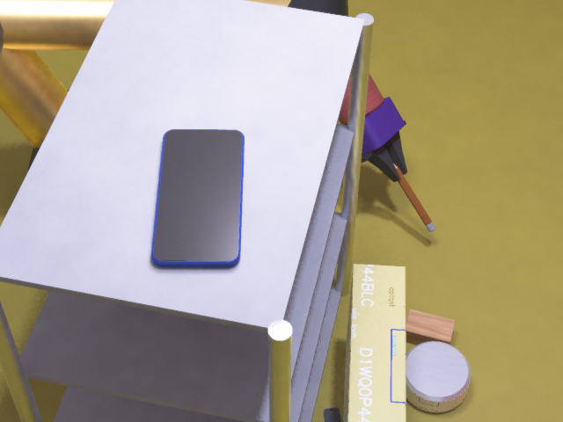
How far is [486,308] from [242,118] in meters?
0.568

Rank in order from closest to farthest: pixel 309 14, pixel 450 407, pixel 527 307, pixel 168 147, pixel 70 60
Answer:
pixel 168 147
pixel 309 14
pixel 450 407
pixel 527 307
pixel 70 60

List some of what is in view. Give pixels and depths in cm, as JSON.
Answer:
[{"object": "can", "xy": [436, 376], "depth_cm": 130.4}, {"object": "pencil", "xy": [415, 202], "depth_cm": 142.9}, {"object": "phone", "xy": [199, 200], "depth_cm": 90.7}, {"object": "block", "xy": [427, 328], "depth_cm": 135.8}]

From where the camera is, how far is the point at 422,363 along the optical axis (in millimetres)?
1316

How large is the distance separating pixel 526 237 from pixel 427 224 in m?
0.151

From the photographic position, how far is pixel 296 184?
929 mm

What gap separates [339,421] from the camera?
1.302 metres

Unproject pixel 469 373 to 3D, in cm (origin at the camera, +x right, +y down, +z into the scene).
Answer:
(22.9, 19.8, 130.9)

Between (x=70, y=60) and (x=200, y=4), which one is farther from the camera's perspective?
(x=70, y=60)

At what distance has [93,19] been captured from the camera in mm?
1248

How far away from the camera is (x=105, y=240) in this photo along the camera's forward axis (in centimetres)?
89.0

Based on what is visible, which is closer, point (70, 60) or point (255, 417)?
point (255, 417)

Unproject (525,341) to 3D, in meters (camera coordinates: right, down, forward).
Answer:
(0.313, 0.168, 1.377)

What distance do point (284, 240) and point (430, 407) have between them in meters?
0.494

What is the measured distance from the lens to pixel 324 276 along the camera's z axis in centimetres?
124.4

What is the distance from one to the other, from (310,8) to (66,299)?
1.618ft

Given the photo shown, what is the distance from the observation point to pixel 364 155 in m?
1.382

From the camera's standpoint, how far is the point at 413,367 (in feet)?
4.307
